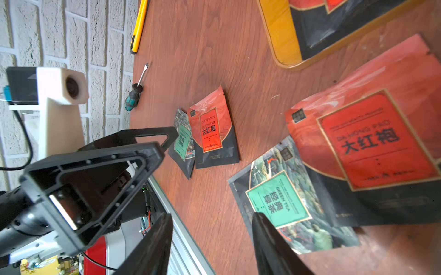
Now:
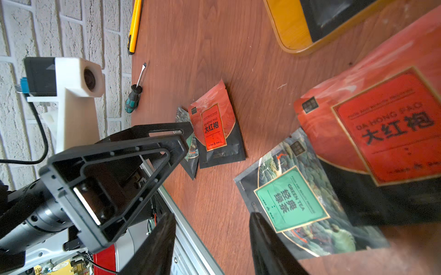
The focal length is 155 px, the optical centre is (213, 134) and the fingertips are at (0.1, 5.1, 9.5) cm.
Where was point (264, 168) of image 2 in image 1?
[256, 171]
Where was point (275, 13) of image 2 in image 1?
[271, 30]
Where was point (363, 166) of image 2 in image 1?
[341, 173]
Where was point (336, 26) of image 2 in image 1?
[323, 48]
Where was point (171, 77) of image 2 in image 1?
[173, 79]
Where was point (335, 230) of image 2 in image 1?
[316, 230]
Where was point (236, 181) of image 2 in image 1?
[229, 182]
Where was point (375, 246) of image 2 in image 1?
[348, 245]
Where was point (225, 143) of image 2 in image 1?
[221, 146]
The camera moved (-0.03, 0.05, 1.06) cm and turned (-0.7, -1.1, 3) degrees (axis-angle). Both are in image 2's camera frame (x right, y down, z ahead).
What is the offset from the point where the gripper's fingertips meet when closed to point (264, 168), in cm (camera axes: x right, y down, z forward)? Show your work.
Same point in image 1: (256, 171)
Lens distortion: small
With the camera's turn undone = (256, 171) rotated by (0.7, 1.1, -3) degrees = (261, 167)
Disparity in x = 261 − 264 = -3 px, too small to triangulate
Depth by eye ≈ 14.7 cm
Right of the camera ≈ 4.9 cm
Down from the camera ≈ 2.9 cm
From the fingertips = (right, down, depth) − fingertips = (4.9, 2.9, 14.7) − (0.1, 5.1, 9.5) = (4.8, -2.2, 5.2) cm
If I closed now, would that point be between the fingertips? no
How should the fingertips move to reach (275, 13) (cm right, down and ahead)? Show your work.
Same point in image 1: (271, 30)
Lens distortion: small
With the camera's turn undone = (271, 30) rotated by (0.7, 1.1, -3) degrees = (269, 23)
Disparity in y = 23 − 13 = 10 px
Pixels from centre = 23 − 134 = -111 px
Depth = (focal length × move down − pixels from centre × move ahead) ÷ disparity = (155 × 0.05 − (-111) × 1.06) ÷ 10 = (7.75 − (-117.66)) ÷ 10 = 125.41 ÷ 10 = 12.5 cm
Right of the camera ≈ 5.1 cm
Down from the camera ≈ -9.2 cm
From the fingertips = (right, down, depth) − fingertips = (5.1, -9.2, 12.5) − (0.1, 5.1, 9.5) = (5.0, -14.3, 3.0) cm
If I closed now, would that point be between the fingertips? no
